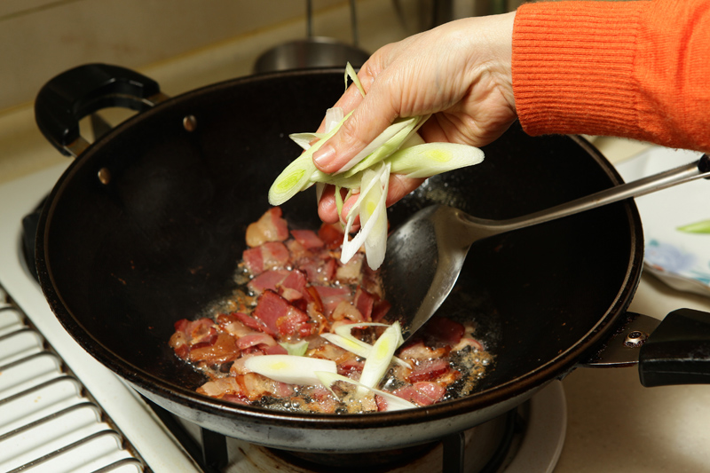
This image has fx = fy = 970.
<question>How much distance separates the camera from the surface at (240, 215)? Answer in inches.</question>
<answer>28.4 in</answer>
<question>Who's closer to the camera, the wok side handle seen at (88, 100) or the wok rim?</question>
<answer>The wok rim</answer>
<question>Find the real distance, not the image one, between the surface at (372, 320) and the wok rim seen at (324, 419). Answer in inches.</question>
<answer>7.3 in</answer>
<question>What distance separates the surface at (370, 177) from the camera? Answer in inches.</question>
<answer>23.4 in</answer>
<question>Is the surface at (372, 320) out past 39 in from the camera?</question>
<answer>No</answer>
